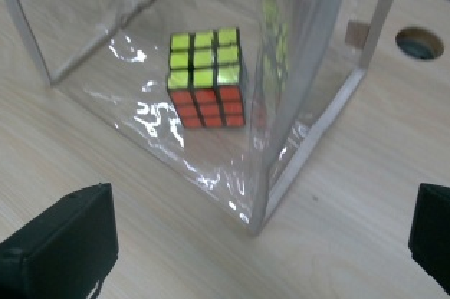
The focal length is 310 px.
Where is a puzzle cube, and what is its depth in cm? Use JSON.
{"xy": [207, 65], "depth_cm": 25.2}
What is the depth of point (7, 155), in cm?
26.9
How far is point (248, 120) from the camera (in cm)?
28.5
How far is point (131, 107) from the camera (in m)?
0.29
